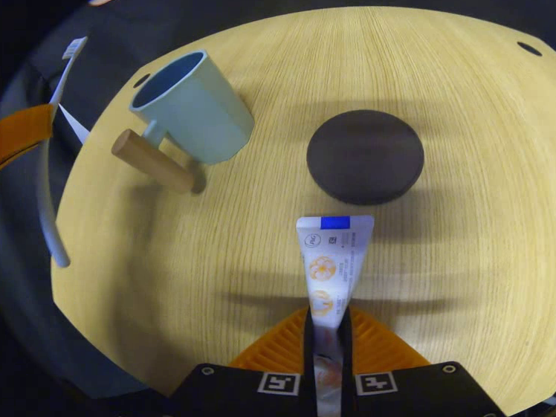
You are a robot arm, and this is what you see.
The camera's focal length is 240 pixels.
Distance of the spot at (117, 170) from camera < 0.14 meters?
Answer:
nope
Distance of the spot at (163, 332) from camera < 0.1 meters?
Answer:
nope
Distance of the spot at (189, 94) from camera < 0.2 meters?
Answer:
yep
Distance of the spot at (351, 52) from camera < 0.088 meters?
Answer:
nope
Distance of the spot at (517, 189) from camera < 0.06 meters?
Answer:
nope
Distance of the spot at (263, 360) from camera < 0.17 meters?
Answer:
yep
